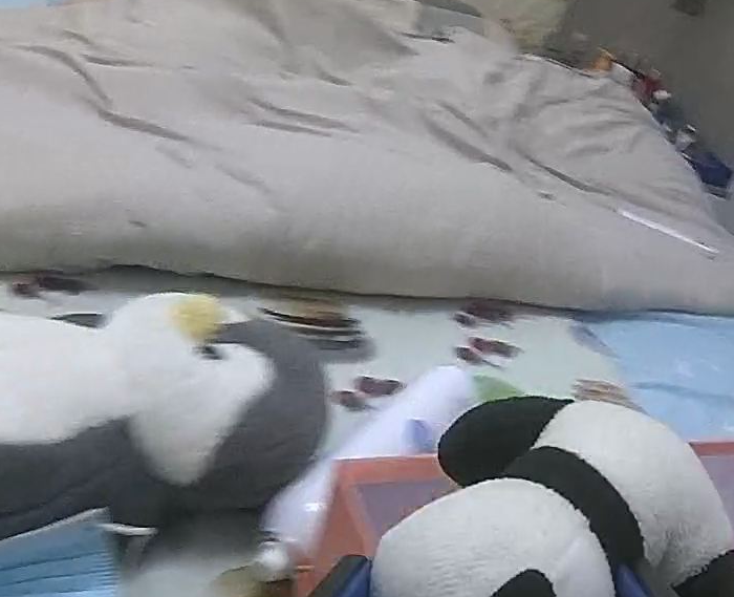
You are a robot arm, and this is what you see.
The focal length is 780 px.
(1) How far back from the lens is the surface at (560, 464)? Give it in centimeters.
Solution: 15.8cm.
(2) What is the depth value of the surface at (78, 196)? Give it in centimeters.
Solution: 63.6cm.
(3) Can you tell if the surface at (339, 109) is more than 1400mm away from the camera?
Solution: No.
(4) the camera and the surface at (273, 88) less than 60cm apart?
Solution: No.
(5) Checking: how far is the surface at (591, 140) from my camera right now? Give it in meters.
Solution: 1.252m.
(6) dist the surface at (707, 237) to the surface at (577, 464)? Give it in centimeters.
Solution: 106.5cm.
